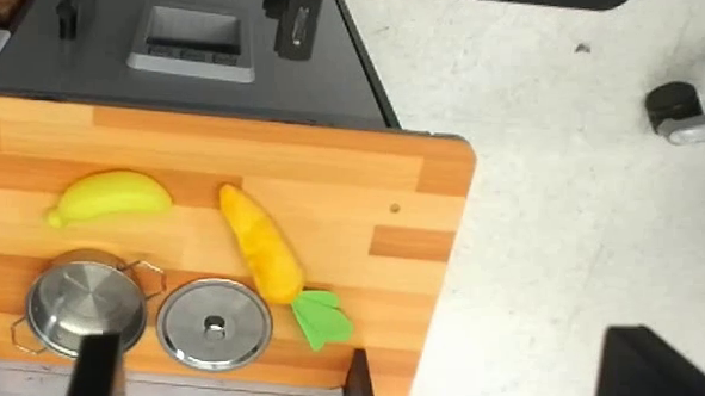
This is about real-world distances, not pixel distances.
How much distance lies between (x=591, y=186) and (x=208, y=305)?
2.559ft

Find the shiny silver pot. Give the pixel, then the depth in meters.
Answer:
(85, 303), 0.706 meters

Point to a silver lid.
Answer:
(215, 327)

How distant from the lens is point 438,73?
123.8 cm

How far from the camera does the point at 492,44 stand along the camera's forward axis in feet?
4.030

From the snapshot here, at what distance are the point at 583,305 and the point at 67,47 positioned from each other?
961 millimetres

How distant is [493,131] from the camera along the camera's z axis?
128.4 cm

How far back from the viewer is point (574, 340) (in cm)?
146.5

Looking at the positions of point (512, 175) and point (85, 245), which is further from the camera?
point (512, 175)

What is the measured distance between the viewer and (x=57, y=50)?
739 millimetres

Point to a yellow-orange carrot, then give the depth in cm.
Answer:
(260, 246), 68.2 cm

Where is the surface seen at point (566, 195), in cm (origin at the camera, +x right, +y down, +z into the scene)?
(30.5, -0.2, 134.0)

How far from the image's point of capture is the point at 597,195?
4.414 ft

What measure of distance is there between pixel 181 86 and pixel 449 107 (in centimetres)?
61.2

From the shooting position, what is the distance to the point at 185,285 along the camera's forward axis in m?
0.709

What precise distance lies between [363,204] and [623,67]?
0.690m

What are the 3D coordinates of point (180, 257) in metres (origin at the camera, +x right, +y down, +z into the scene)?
(-0.139, 0.048, 0.697)

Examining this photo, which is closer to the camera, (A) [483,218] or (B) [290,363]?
(B) [290,363]

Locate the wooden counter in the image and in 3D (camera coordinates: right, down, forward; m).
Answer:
(407,311), at (0.045, 0.096, 0.744)

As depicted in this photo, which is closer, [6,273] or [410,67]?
[6,273]

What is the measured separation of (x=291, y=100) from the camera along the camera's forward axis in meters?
0.719
